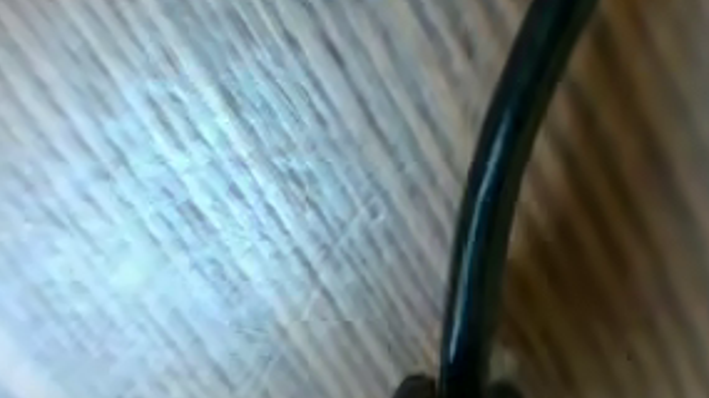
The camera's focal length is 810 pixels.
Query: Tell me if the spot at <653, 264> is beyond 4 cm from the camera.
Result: yep
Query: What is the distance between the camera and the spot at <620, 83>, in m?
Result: roughly 0.08 m
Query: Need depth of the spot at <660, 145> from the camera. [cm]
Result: roughly 8 cm
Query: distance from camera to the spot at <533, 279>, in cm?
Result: roughly 9 cm
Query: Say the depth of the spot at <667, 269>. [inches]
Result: roughly 4 in
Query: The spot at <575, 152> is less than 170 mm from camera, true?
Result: yep
